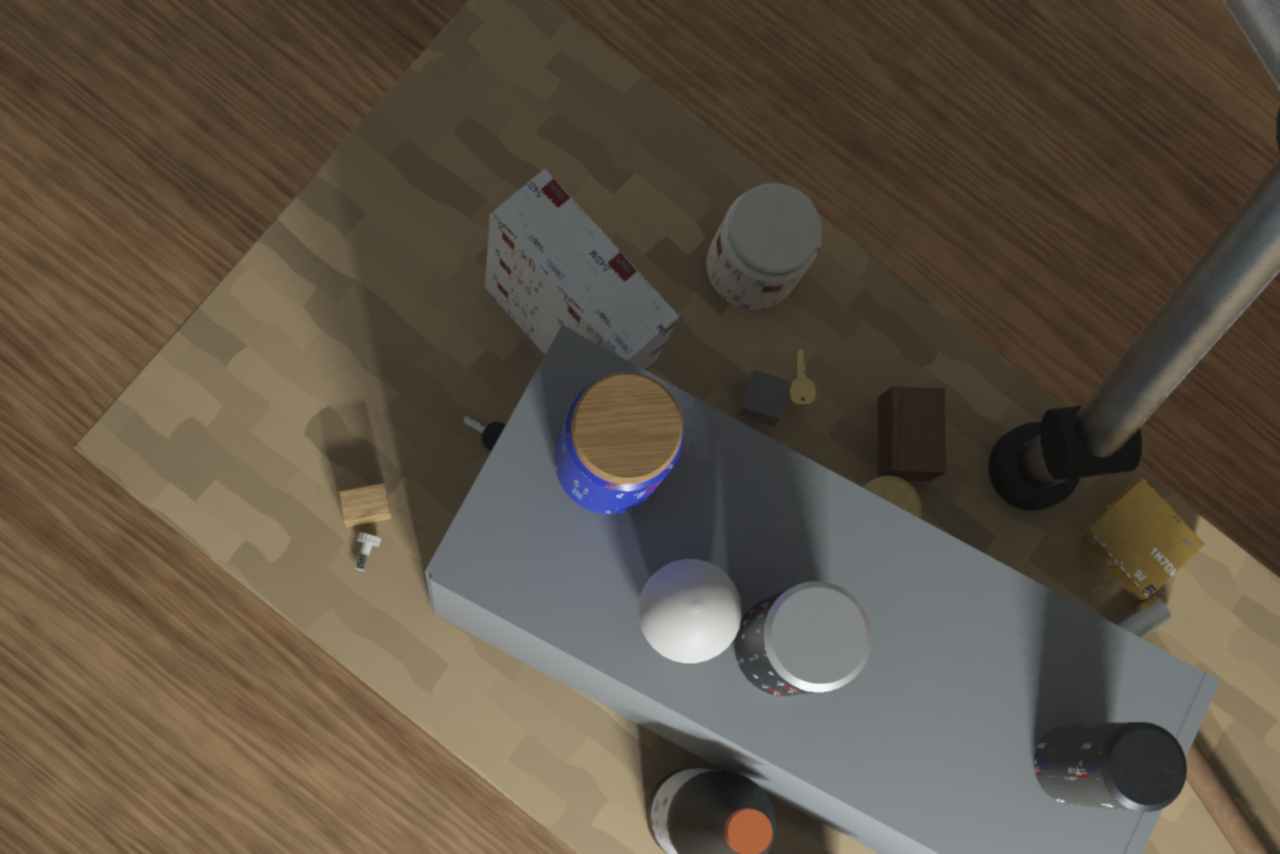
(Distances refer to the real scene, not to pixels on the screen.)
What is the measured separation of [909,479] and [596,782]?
0.37 meters

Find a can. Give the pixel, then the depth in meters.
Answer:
[1111,765], 1.055 meters

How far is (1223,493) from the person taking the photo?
2216mm

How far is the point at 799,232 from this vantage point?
145.2 cm

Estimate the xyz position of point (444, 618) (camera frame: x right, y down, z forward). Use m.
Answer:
(-0.162, 0.159, 1.476)

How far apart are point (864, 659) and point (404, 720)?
110.0 centimetres

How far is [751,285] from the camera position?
58.40 inches

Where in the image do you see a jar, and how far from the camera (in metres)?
[764,246], 1.447 metres

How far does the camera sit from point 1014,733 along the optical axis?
1.19 metres

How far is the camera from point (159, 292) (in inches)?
83.58

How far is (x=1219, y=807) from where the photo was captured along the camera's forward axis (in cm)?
150.5

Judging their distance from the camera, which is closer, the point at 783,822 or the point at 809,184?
the point at 783,822

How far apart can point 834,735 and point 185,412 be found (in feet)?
2.10

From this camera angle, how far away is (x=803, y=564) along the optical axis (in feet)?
3.92

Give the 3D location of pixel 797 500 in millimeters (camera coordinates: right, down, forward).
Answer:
(106, 50, 1200)

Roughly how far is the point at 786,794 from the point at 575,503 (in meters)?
0.34

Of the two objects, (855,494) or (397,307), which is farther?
(397,307)

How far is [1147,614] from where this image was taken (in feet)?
5.00

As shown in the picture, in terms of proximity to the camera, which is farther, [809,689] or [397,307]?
[397,307]
